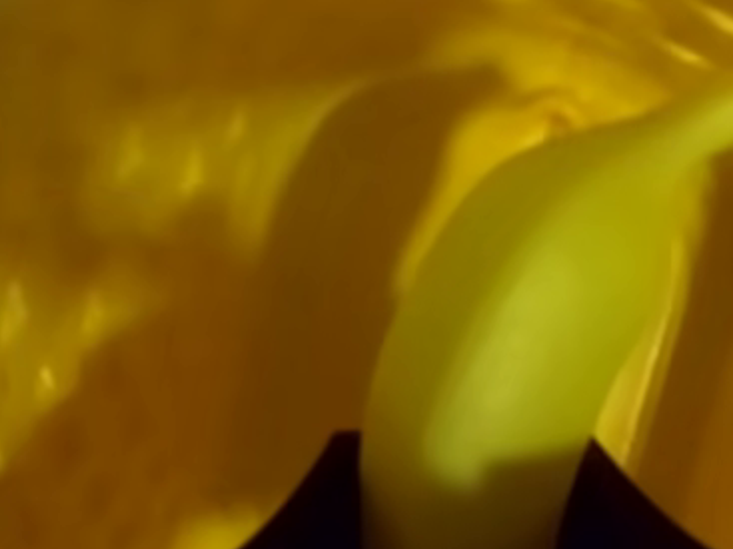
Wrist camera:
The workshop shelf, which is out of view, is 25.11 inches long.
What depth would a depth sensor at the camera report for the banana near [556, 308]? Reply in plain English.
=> The camera is 0.099 m from the banana near [556, 308].
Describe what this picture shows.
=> A blurry close-up shows a smooth, curved yellow-green object that looks like a banana against a shiny golden-yellow and brown background, with dark shapes at the bottom edge.
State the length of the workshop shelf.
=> The workshop shelf is 25.11 inches long.
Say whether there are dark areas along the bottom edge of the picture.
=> Yes, there are.
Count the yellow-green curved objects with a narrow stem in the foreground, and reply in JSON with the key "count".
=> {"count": 1}
